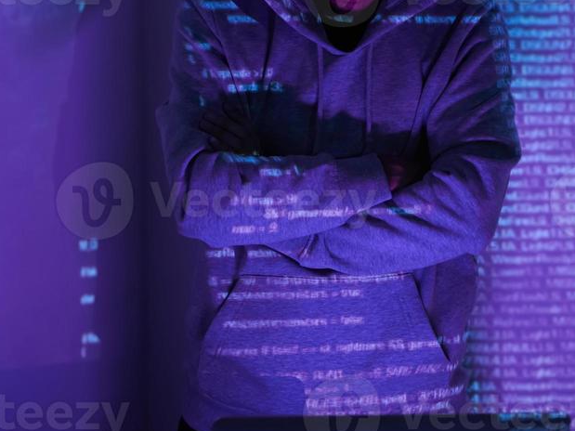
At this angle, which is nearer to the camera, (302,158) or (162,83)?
(302,158)

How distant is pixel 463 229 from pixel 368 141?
28 cm

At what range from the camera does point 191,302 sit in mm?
2111

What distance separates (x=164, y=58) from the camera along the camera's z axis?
266 centimetres

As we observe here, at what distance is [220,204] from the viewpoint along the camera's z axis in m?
1.87

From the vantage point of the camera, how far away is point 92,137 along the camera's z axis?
251 cm

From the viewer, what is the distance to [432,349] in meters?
1.99

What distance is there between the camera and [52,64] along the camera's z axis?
7.82 feet

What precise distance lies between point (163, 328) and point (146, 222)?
0.90 feet

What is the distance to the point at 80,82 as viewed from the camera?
2.47 meters

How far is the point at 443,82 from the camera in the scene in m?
2.02

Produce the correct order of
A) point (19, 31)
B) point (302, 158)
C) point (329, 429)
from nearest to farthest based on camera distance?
point (329, 429)
point (302, 158)
point (19, 31)

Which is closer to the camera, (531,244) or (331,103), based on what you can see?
(331,103)

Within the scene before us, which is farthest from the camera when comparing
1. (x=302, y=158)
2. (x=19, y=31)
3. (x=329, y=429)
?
(x=19, y=31)

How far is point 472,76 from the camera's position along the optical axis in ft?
6.55

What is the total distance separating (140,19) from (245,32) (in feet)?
2.23

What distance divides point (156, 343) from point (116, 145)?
1.70 ft

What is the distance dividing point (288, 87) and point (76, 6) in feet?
2.15

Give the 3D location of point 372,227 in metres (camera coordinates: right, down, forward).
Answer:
(0.16, 0.02, 1.88)

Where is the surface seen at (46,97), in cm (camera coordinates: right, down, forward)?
(-53, -26, 238)

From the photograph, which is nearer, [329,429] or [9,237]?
[329,429]

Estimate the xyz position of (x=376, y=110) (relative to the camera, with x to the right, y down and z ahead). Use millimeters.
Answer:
(176, -207, 2035)

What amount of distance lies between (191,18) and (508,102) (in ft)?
2.11
